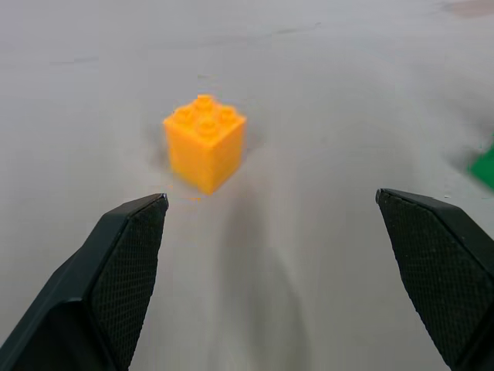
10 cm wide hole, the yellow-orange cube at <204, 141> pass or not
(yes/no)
yes
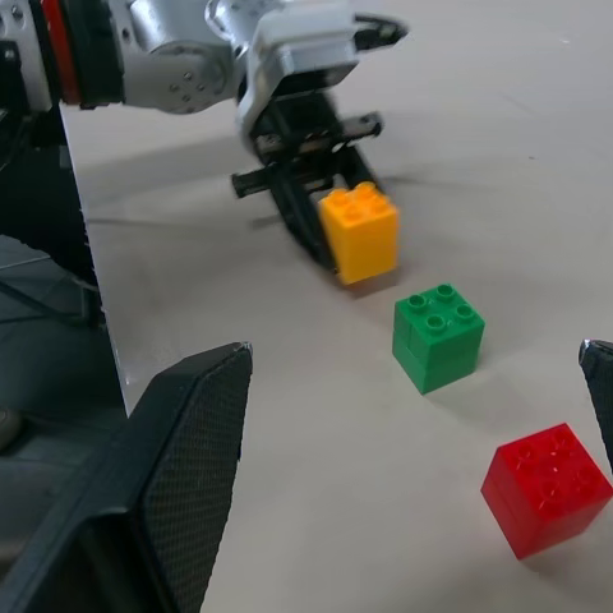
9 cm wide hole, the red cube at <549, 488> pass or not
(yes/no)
yes
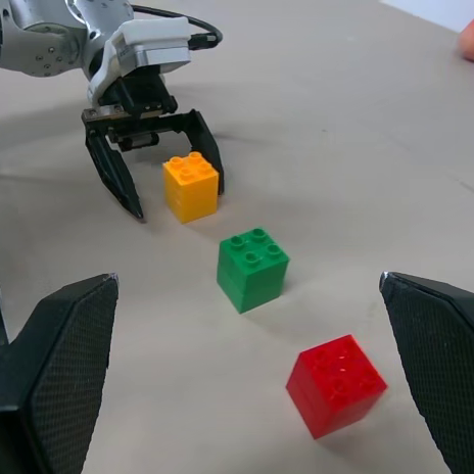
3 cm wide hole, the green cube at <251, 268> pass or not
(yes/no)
no
